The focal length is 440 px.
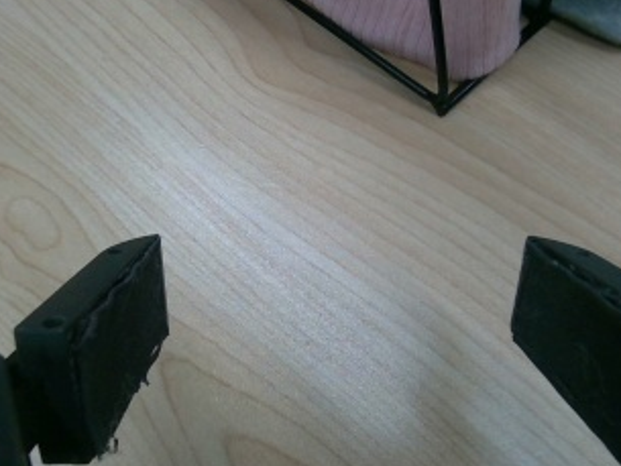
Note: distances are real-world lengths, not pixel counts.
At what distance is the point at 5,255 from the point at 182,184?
0.196 ft

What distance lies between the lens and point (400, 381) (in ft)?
0.41

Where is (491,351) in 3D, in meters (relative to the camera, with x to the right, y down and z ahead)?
(0.052, 0.034, 0.128)

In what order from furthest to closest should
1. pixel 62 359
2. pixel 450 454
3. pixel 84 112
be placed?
pixel 84 112
pixel 450 454
pixel 62 359

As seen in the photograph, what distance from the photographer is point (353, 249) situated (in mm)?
140

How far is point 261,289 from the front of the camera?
13.4cm

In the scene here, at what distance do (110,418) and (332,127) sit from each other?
119 mm

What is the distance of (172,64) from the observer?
0.559ft

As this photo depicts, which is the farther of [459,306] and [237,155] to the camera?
[237,155]

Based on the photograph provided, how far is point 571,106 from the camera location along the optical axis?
16.3 centimetres

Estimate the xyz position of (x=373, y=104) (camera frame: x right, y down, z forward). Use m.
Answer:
(0.023, -0.047, 0.163)

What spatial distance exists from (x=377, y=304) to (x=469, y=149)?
66 millimetres

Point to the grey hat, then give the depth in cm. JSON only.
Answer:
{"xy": [607, 11], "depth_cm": 16.8}

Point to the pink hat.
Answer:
(420,17)

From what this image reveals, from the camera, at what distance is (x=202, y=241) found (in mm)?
140

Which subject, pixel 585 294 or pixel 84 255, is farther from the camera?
pixel 84 255

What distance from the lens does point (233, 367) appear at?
0.409 ft

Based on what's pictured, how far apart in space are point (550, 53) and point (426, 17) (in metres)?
0.06

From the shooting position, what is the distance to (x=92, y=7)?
183 millimetres
